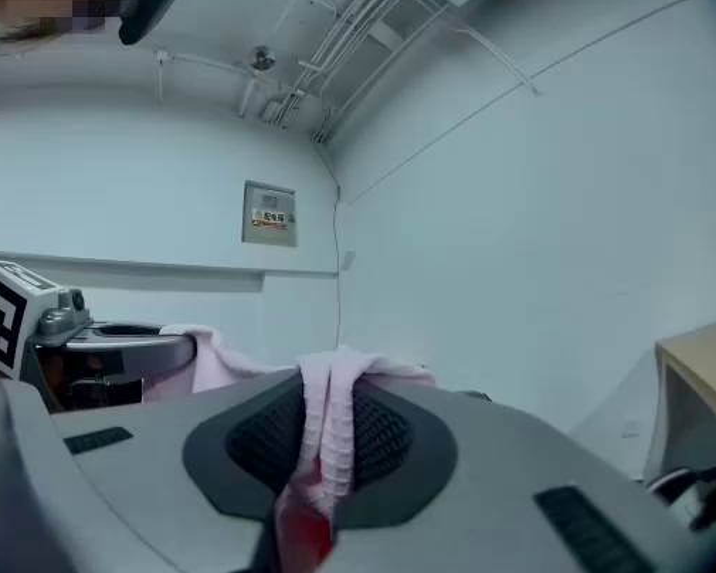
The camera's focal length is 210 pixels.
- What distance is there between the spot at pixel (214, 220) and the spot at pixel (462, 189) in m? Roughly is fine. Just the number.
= 1.68
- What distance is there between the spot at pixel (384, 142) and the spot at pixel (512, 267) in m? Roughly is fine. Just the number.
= 1.38
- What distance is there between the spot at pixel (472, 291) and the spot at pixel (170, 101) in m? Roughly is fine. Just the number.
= 2.82
